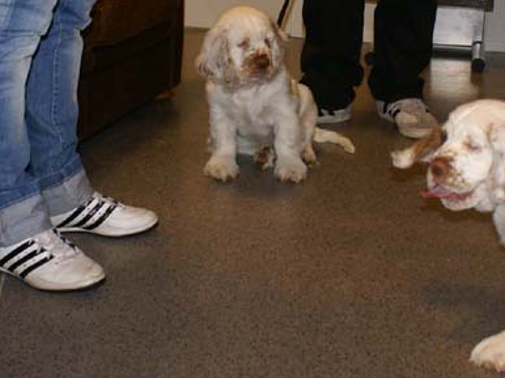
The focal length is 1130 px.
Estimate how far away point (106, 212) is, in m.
2.373
